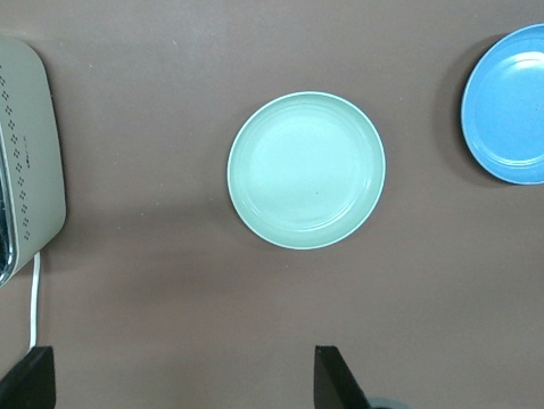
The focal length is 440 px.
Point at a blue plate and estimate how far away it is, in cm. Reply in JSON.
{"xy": [518, 108], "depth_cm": 55.9}
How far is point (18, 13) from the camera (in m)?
0.521
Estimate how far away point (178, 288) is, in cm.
59.4
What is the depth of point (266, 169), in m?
0.563
